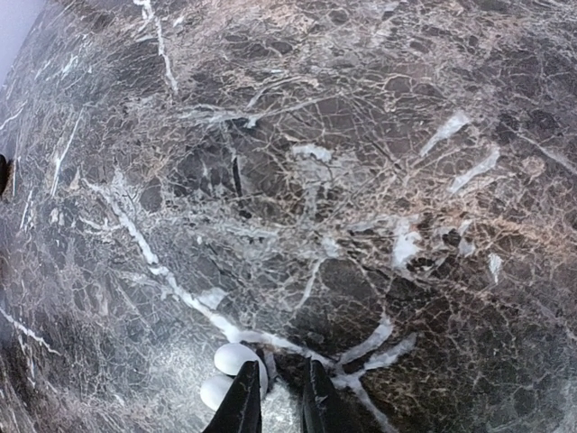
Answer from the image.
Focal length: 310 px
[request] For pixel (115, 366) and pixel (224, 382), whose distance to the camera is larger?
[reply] pixel (115, 366)
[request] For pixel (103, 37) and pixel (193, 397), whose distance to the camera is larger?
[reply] pixel (103, 37)
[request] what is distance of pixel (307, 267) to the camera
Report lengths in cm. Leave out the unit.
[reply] 10.4
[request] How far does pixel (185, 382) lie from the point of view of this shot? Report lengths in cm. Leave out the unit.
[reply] 11.7
